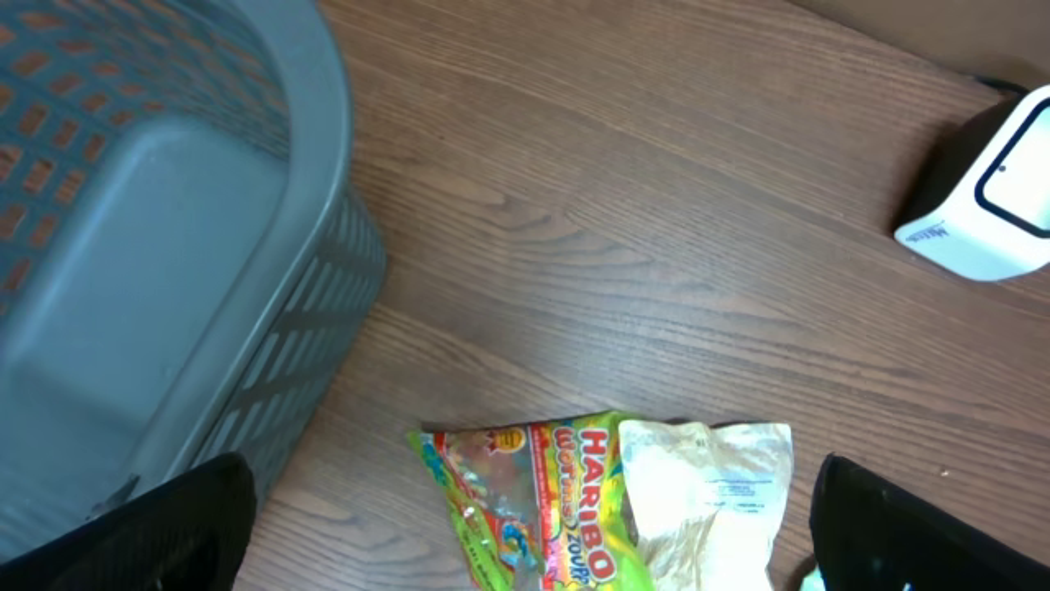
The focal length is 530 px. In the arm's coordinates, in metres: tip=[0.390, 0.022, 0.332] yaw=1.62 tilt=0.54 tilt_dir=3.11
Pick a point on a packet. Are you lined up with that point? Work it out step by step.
Packet: pixel (530, 476)
Where the gripper would land: (508, 372)
Offset right in the picture ≈ 0.016 m
Offset up in the picture ≈ -0.073 m
Picture right, in the arm's axes = (cos(yaw), sin(yaw)) = (cos(1.62), sin(1.62)) = (-0.049, 0.999)
Picture up, in the arm's axes = (-sin(yaw), cos(yaw)) = (-0.999, -0.049)
Move = offset right * picture right + offset up * picture up = 0.016 * (-0.049, 0.999) + (-0.073) * (-0.999, -0.049) = (0.072, 0.020) m
New position = tip + move = (0.390, 0.022) + (0.072, 0.020) = (0.462, 0.042) m
Length of the move = sqrt(0.072^2 + 0.020^2) = 0.075 m
Lined up (within 0.02 m)? 0.075 >= 0.02, so no
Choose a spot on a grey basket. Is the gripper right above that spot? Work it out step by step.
Grey basket: pixel (194, 260)
Where the gripper would land: (508, 372)
Offset right in the picture ≈ -0.258 m
Offset up in the picture ≈ 0.089 m
Picture right, in the arm's axes = (cos(yaw), sin(yaw)) = (cos(1.62), sin(1.62)) = (-0.049, 0.999)
Picture up, in the arm's axes = (-sin(yaw), cos(yaw)) = (-0.999, -0.049)
Move = offset right * picture right + offset up * picture up = -0.258 * (-0.049, 0.999) + 0.089 * (-0.999, -0.049) = (-0.076, -0.262) m
New position = tip + move = (0.390, 0.022) + (-0.076, -0.262) = (0.314, -0.240) m
Length of the move = sqrt((-0.076)^2 + (-0.262)^2) = 0.273 m
Lined up (within 0.02 m)? 0.273 >= 0.02, so no
